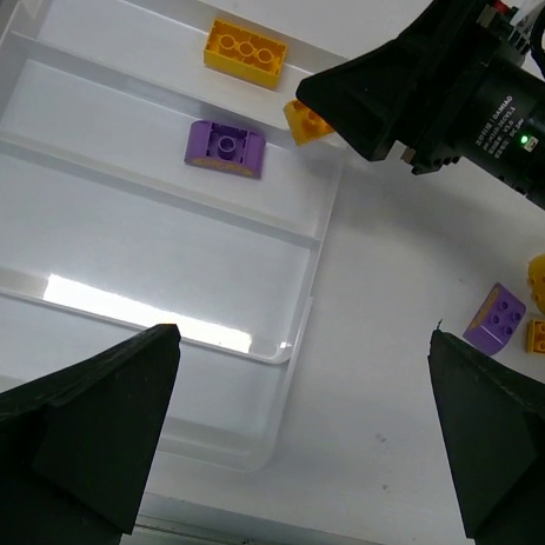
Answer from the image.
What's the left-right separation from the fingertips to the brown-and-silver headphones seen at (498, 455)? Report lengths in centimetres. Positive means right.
Brown-and-silver headphones not found.
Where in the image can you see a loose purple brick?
(497, 318)
